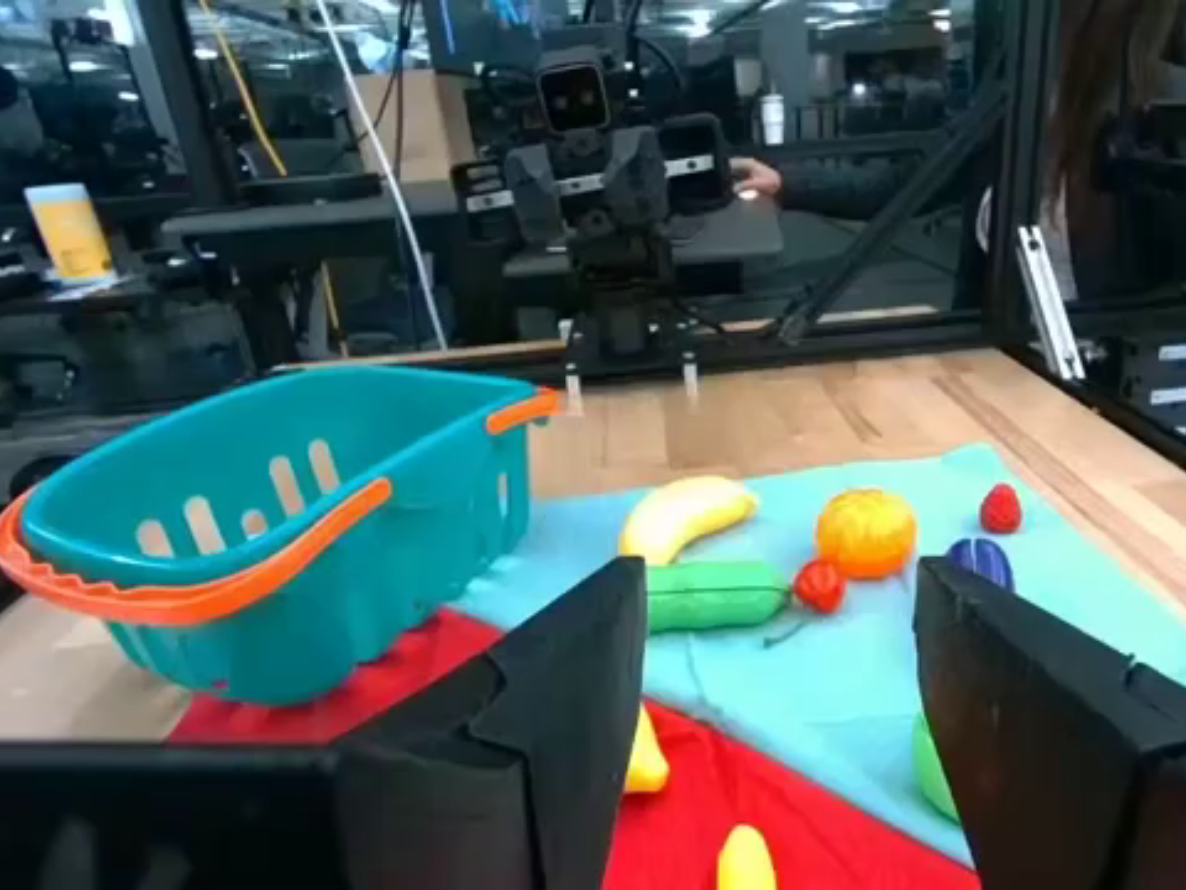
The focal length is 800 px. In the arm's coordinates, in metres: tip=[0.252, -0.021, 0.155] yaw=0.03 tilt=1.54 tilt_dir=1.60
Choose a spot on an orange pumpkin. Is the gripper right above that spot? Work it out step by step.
Orange pumpkin: at (866, 532)
Where the gripper would land: below the picture
Error right in the picture ~ 0.060 m
Error up in the picture ~ 0.268 m
Picture right, in the arm's axes = (cos(yaw), sin(yaw)) = (cos(0.03), sin(0.03)) = (1.000, 0.030)
Picture up, in the arm's axes = (-sin(yaw), cos(yaw)) = (-0.030, 1.000)
Move = error right * picture right + error up * picture up = 0.060 * (1.000, 0.030) + 0.268 * (-0.030, 1.000) = (0.052, 0.270) m
New position = tip + move = (0.252, -0.021) + (0.052, 0.270) = (0.304, 0.249) m
Distance to move = sqrt(0.052**2 + 0.270**2) = 0.275 m
Lined up (within 0.02 m)? 0.275 >= 0.02, so no
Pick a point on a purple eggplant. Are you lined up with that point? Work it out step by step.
Purple eggplant: at (977, 547)
Where the gripper would land: below the picture
Error right in the picture ~ 0.106 m
Error up in the picture ~ 0.237 m
Picture right, in the arm's axes = (cos(yaw), sin(yaw)) = (cos(0.03), sin(0.03)) = (1.000, 0.030)
Picture up, in the arm's axes = (-sin(yaw), cos(yaw)) = (-0.030, 1.000)
Move = error right * picture right + error up * picture up = 0.106 * (1.000, 0.030) + 0.237 * (-0.030, 1.000) = (0.099, 0.240) m
New position = tip + move = (0.252, -0.021) + (0.099, 0.240) = (0.351, 0.219) m
Distance to move = sqrt(0.099**2 + 0.240**2) = 0.260 m
Lined up (within 0.02 m)? 0.260 >= 0.02, so no
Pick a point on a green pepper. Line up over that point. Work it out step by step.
Green pepper: at (707, 594)
Where the gripper would land: below the picture
Error right in the picture ~ -0.020 m
Error up in the picture ~ 0.229 m
Picture right, in the arm's axes = (cos(yaw), sin(yaw)) = (cos(0.03), sin(0.03)) = (1.000, 0.030)
Picture up, in the arm's axes = (-sin(yaw), cos(yaw)) = (-0.030, 1.000)
Move = error right * picture right + error up * picture up = -0.020 * (1.000, 0.030) + 0.229 * (-0.030, 1.000) = (-0.027, 0.228) m
New position = tip + move = (0.252, -0.021) + (-0.027, 0.228) = (0.225, 0.207) m
Distance to move = sqrt((-0.027)**2 + 0.228**2) = 0.230 m
Lined up before the move (within 0.02 m)? 0.230 >= 0.02, so no
